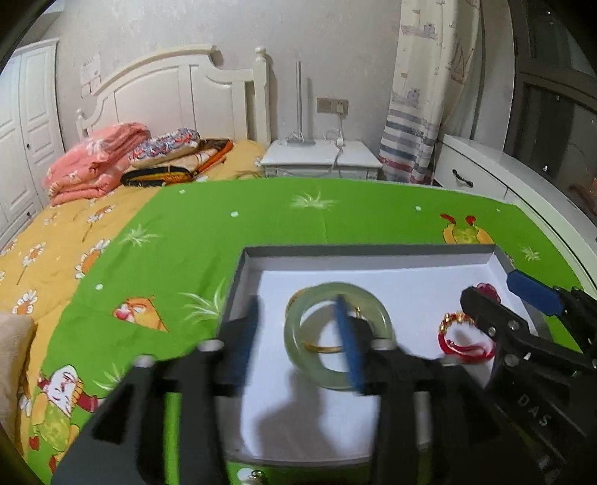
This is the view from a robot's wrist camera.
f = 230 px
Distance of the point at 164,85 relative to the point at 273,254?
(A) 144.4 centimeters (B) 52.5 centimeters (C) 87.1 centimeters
A
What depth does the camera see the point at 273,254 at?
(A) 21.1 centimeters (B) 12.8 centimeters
A
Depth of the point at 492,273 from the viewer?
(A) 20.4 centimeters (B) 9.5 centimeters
A
